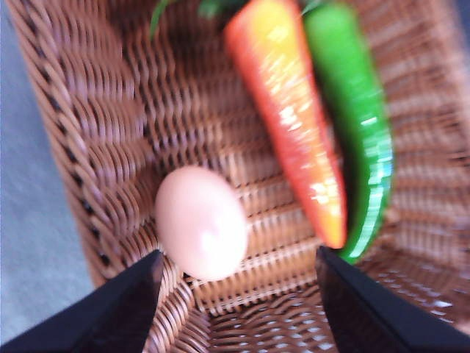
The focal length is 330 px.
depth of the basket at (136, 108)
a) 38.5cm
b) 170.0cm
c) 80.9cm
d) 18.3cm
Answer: d) 18.3cm
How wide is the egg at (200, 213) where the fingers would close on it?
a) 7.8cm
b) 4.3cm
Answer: b) 4.3cm
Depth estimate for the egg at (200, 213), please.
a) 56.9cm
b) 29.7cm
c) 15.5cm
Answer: c) 15.5cm
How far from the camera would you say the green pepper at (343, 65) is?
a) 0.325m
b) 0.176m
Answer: b) 0.176m
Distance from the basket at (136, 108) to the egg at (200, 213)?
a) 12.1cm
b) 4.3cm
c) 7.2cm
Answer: c) 7.2cm
